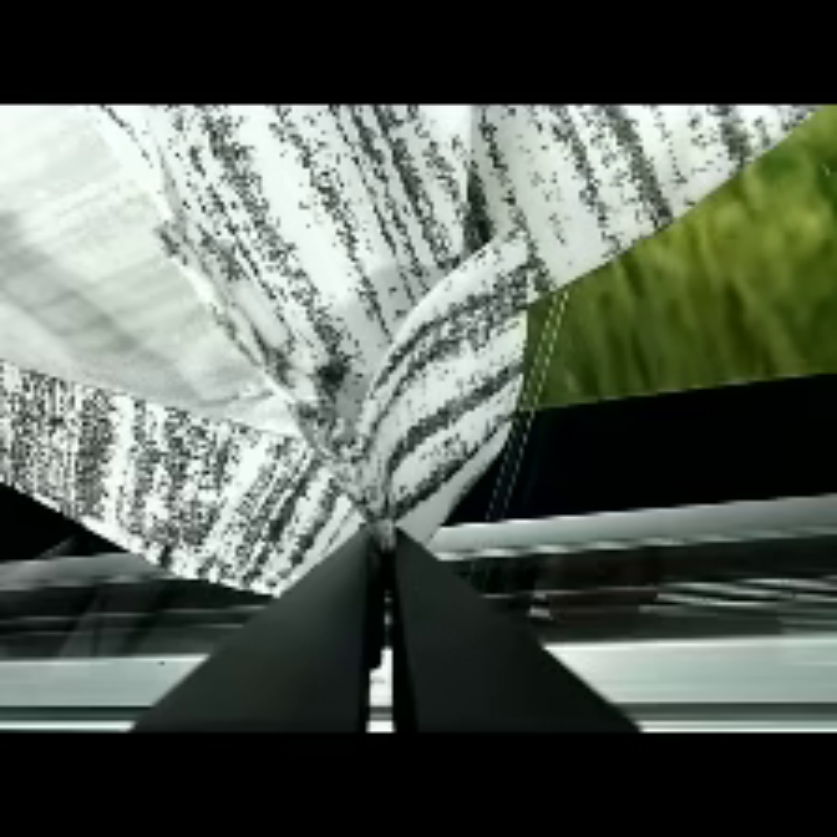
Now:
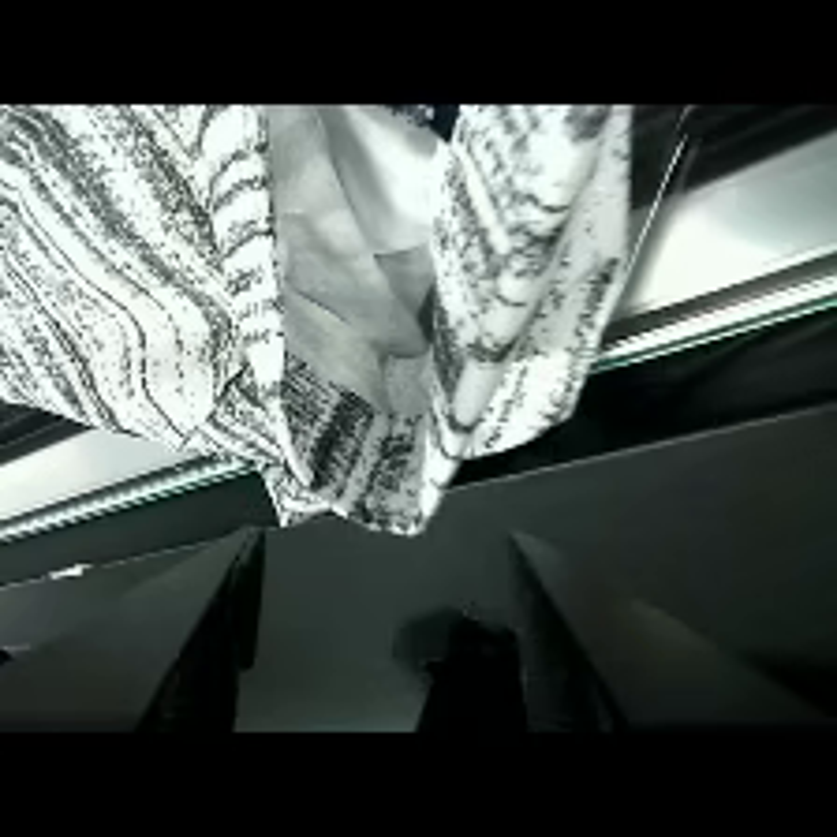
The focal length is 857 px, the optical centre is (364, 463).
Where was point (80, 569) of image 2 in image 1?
out of view
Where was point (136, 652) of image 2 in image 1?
on the gripper
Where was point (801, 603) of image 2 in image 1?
out of view
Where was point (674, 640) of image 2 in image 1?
on the gripper
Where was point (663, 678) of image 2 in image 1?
on the gripper
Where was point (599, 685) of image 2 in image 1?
on the gripper
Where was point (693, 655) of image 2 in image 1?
on the gripper
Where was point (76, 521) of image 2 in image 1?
out of view
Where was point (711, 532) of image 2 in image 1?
out of view
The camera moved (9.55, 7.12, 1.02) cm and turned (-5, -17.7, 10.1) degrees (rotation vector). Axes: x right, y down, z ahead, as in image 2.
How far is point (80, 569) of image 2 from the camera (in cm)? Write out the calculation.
In image 1: out of view, so can't triangulate
Depth by eye ~ 40.8 cm
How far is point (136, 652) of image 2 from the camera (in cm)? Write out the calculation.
In image 1: it moves with the camera, so can't triangulate
Depth by eye ~ 11.0 cm
